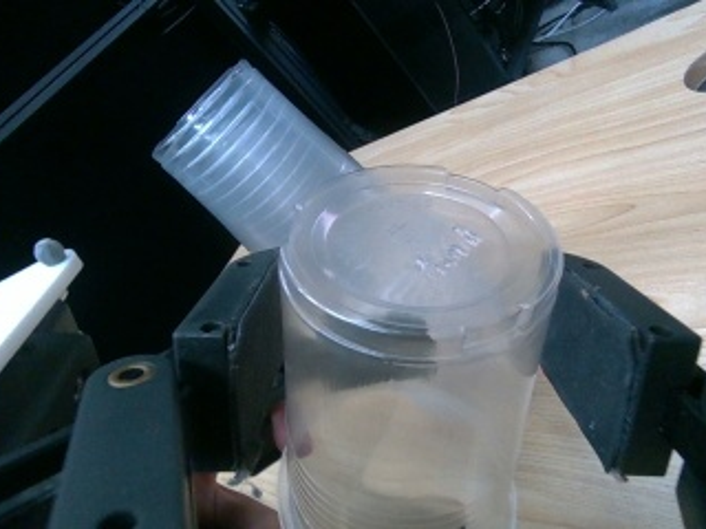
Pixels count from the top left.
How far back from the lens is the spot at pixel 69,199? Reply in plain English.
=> In camera coordinates, the spot at pixel 69,199 has a depth of 44.0in.
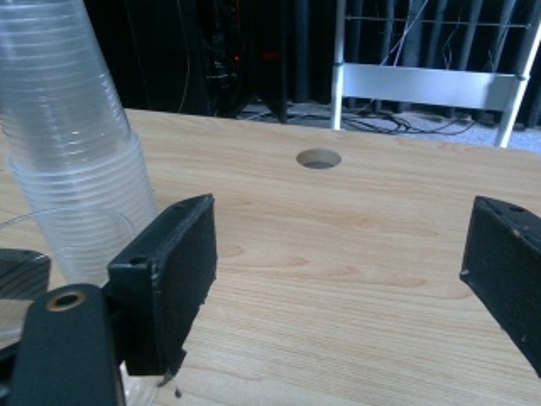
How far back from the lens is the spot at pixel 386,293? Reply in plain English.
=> In camera coordinates, the spot at pixel 386,293 has a depth of 9.4in.
